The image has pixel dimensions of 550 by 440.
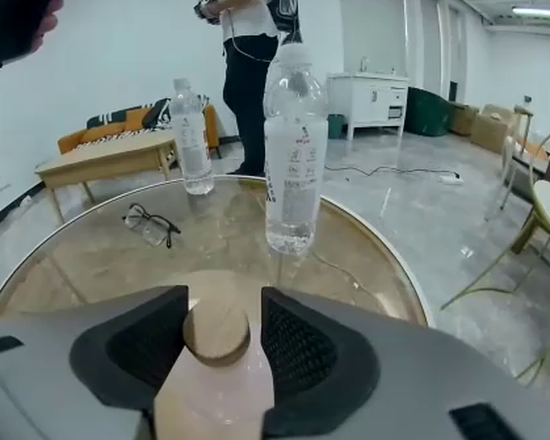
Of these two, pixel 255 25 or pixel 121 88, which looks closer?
pixel 255 25

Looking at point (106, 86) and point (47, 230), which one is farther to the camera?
point (106, 86)

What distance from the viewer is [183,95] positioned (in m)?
0.288

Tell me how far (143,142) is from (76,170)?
0.399 m

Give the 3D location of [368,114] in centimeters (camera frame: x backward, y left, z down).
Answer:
(-229.0, -122.0, -125.6)

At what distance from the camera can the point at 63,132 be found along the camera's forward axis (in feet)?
5.138

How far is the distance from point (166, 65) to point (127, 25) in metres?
0.722

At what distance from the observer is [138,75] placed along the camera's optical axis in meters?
1.616

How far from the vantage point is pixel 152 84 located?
5.708 ft

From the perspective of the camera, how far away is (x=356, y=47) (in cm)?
224.5

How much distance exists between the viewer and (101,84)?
4.898 feet

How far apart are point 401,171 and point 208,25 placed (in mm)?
2540

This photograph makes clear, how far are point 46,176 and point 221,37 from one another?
2.299 m

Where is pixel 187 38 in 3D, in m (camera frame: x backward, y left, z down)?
(-1.578, 0.893, -2.080)

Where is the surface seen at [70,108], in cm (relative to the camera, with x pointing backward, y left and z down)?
(-145.4, 258.5, -142.4)

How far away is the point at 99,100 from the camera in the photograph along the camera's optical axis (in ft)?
5.186

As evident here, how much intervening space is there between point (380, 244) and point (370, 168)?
1657 mm

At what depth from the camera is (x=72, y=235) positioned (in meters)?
0.268

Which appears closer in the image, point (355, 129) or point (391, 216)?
point (391, 216)

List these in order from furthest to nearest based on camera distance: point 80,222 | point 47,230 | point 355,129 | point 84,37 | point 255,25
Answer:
1. point 355,129
2. point 84,37
3. point 47,230
4. point 255,25
5. point 80,222

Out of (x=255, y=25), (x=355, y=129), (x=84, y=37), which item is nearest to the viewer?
(x=255, y=25)

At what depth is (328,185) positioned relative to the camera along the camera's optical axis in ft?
4.779

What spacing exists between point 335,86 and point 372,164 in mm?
1300
